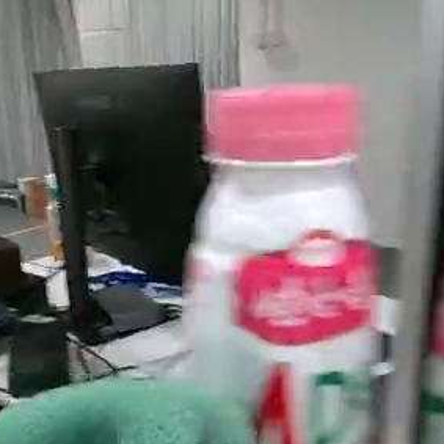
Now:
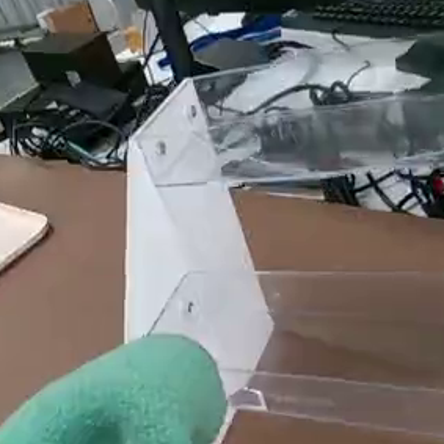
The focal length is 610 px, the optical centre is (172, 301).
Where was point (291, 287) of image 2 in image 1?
out of view
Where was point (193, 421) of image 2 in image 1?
moved
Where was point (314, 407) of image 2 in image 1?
out of view
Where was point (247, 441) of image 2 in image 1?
out of view
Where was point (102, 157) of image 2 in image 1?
out of view
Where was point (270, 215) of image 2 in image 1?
out of view
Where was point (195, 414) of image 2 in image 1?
moved
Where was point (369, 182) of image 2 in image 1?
out of view
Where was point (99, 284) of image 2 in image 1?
out of view
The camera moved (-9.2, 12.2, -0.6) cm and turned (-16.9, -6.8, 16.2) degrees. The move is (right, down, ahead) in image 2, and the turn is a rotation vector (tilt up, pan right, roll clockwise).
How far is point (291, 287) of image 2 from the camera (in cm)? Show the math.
Match in image 1: out of view, so can't triangulate
Depth by eye ≈ 53.7 cm
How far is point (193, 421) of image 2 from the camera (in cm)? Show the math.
Match in image 1: it moved, so can't triangulate
Depth by eye ≈ 14.5 cm
